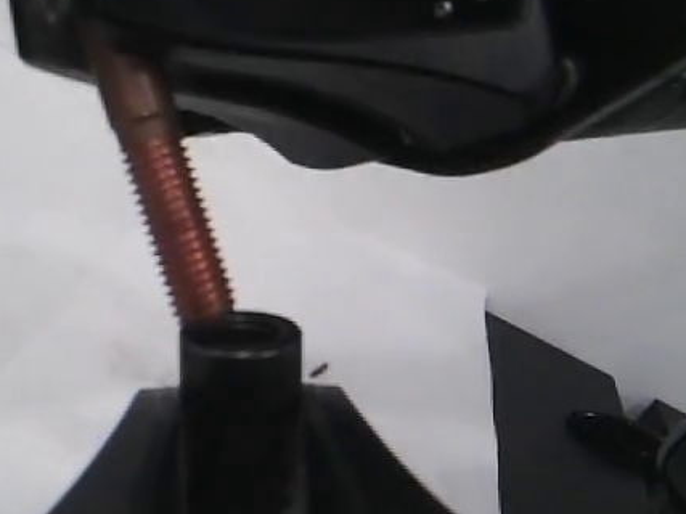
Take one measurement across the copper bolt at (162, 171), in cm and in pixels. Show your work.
Physical size: about 4.1 cm
Edges: (117, 46), (215, 318)
Apparent size = sqrt((215 - 117)^2 + (318 - 46)^2) = 289 px
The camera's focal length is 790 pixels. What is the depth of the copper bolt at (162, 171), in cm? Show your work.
Distance from the camera = focal length * physical size / apparent size = 790 * 4.1 / 289 = 11.2 cm
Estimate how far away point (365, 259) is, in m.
0.65
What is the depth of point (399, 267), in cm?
66.7
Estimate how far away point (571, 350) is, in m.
0.66
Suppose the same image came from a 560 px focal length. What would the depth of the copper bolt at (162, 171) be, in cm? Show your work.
Distance from the camera = focal length * physical size / apparent size = 560 * 4.1 / 289 = 7.9 cm
